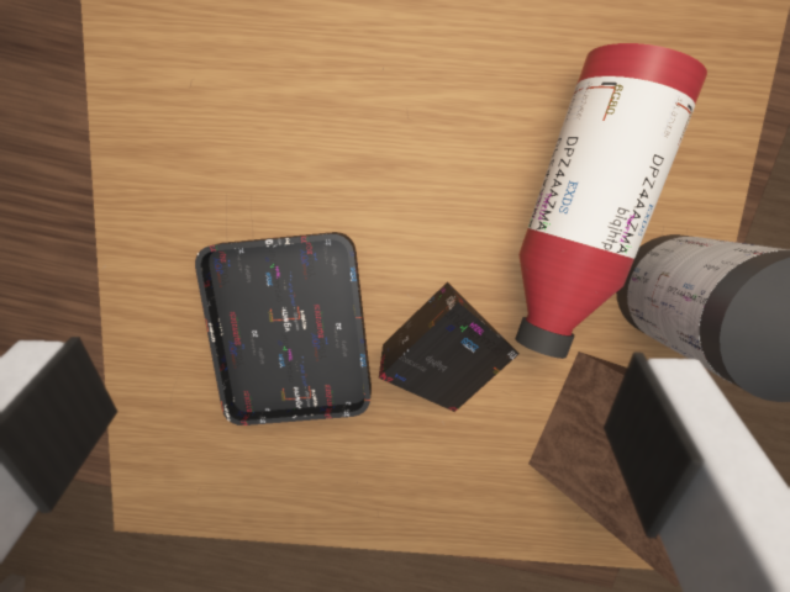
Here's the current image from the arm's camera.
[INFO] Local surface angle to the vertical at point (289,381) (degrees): 90 deg
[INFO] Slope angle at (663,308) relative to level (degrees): 90 deg
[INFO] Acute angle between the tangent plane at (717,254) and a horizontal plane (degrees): 90 deg
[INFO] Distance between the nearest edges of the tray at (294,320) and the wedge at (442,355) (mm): 10 mm
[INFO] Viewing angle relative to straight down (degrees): 12 deg
